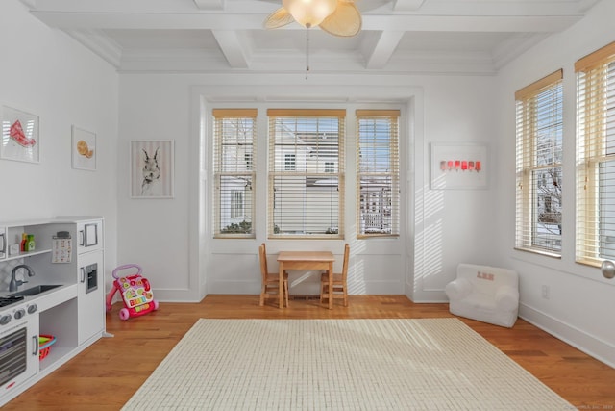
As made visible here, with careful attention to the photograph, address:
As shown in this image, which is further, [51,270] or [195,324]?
[195,324]

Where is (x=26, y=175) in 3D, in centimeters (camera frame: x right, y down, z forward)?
(-238, -25, 305)

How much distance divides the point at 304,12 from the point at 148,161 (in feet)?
10.3

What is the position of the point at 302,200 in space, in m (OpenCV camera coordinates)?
(-0.07, -0.07, 4.90)

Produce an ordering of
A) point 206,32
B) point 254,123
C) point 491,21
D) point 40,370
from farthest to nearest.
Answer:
1. point 254,123
2. point 206,32
3. point 491,21
4. point 40,370

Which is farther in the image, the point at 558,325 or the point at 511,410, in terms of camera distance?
the point at 558,325

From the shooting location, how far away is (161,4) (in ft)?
10.1

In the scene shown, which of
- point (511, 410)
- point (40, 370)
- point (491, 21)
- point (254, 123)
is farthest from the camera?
point (254, 123)

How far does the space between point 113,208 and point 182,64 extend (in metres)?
1.95

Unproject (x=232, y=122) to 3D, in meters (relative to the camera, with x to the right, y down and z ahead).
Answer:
(-1.02, -1.12, 4.89)

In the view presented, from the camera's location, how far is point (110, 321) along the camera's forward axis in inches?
150

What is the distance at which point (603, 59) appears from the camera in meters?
2.89

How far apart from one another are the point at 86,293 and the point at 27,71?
1954mm

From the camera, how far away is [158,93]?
4492mm

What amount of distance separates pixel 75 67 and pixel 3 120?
1179mm

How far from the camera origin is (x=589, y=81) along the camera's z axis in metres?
3.07

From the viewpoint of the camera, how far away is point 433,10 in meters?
3.13

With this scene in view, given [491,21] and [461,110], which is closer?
[491,21]

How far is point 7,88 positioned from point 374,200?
3.97 metres

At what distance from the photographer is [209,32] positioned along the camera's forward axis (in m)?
3.91

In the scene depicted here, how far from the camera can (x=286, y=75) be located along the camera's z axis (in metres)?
4.50

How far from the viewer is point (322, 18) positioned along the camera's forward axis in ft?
6.91

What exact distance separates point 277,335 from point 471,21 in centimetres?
336
